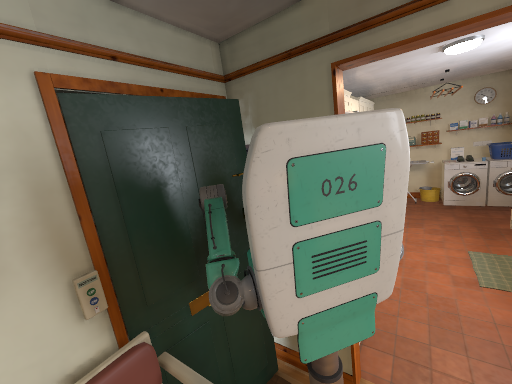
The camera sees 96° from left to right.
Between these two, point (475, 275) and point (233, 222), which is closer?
point (233, 222)

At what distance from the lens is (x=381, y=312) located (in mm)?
2185

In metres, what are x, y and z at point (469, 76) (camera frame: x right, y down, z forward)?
(3.911, -2.116, 4.217)

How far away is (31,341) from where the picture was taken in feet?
2.52

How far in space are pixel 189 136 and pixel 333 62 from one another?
0.80 meters

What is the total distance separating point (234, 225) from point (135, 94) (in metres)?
0.84

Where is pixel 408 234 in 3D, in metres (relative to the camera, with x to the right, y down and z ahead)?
(2.410, 0.672, 3.638)

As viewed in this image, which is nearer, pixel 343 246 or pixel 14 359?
pixel 343 246

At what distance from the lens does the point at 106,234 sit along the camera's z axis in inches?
37.26

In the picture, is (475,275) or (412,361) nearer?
(412,361)

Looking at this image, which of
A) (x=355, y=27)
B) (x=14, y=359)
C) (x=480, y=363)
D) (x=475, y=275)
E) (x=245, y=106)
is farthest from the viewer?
(x=475, y=275)

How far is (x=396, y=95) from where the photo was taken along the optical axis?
16.659 ft

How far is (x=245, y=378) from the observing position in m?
1.52

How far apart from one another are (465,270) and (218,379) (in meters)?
2.88

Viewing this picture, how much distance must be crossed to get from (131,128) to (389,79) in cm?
379.2

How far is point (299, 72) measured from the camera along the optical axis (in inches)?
48.98

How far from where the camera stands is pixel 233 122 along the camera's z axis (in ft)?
4.46

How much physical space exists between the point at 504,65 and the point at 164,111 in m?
5.31

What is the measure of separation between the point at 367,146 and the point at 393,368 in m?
1.94

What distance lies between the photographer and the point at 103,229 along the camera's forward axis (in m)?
0.94

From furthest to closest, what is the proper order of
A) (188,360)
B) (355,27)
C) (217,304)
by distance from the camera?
(188,360) > (355,27) > (217,304)

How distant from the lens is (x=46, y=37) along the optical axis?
782mm

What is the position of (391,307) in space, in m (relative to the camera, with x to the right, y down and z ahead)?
(1.311, 1.118, 2.228)
